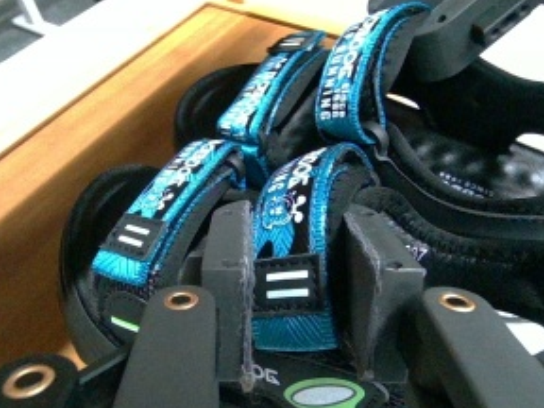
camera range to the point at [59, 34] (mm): 356
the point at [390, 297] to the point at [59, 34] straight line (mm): 391
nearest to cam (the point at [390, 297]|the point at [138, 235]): point at [390, 297]
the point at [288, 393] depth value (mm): 95
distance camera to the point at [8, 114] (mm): 290
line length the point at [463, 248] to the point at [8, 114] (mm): 313
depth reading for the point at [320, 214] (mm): 90
